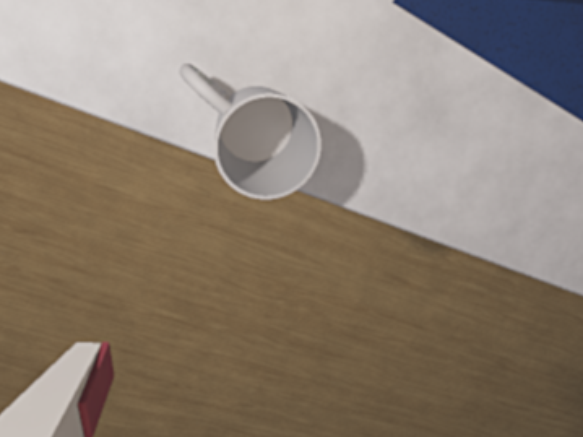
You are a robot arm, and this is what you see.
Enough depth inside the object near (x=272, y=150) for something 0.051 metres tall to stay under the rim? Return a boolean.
True
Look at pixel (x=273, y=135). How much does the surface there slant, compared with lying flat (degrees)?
0°
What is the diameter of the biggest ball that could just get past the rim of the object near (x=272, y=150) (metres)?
0.066 metres
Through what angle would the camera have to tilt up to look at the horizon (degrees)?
66°
